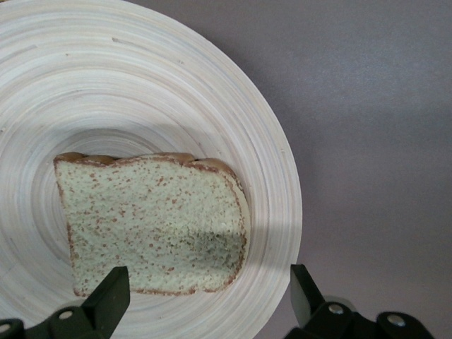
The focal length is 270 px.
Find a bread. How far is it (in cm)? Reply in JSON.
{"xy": [165, 215], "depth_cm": 20.7}
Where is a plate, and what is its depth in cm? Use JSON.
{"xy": [104, 77], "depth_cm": 18.6}
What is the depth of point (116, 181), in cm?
20.3
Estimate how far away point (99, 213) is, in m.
0.209
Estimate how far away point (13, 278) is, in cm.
22.9
